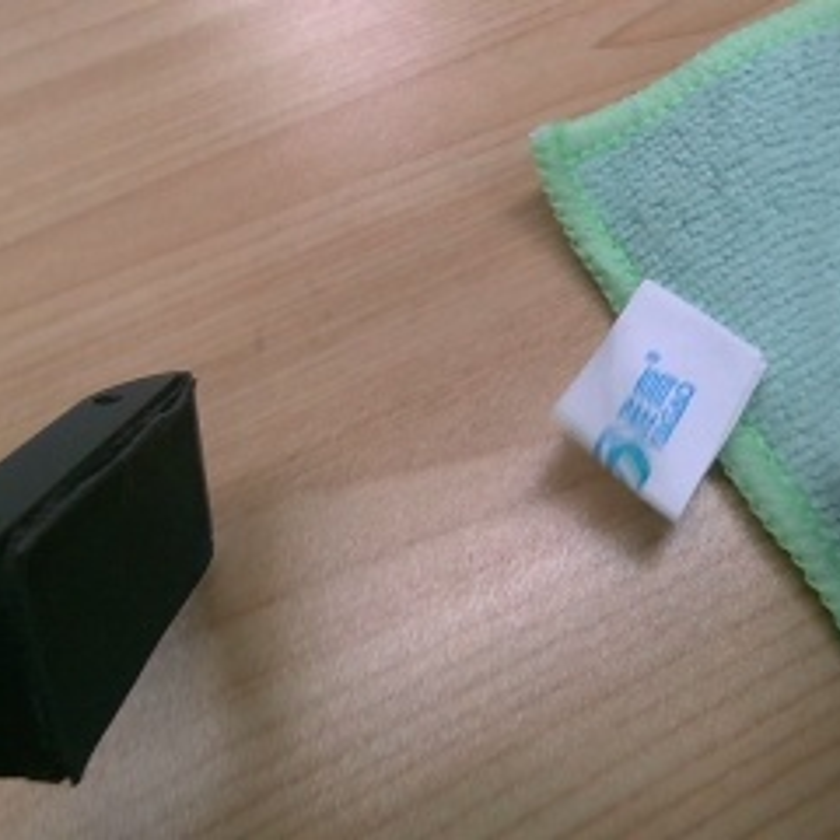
The white tag located at <659, 393> is approximately 0.020 metres in width.
